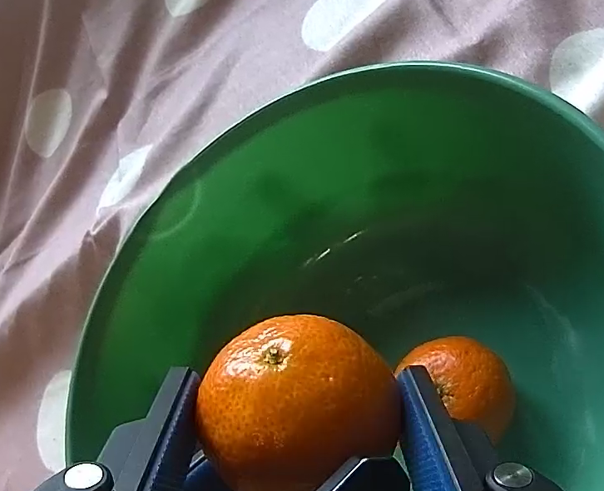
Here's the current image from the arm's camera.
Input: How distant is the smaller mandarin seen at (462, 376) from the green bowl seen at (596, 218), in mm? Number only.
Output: 62
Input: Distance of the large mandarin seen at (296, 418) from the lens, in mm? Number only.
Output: 96
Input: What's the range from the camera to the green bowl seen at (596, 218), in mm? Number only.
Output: 130
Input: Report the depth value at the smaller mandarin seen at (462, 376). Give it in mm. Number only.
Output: 148
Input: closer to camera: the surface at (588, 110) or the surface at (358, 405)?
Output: surface at (358, 405)
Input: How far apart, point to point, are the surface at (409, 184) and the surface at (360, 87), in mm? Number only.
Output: 51
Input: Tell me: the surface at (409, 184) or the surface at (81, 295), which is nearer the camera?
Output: surface at (409, 184)
